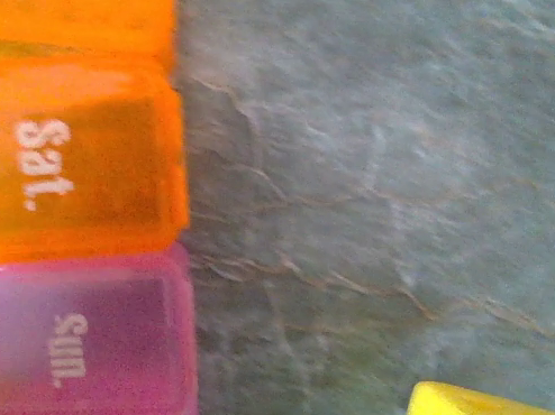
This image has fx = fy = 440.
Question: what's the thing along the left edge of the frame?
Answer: It's a colorful plastic weekly pill organizer.

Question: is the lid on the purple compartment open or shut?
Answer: shut

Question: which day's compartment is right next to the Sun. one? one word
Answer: Sat

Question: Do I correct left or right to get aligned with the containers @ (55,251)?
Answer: Left, as far as I can tell.

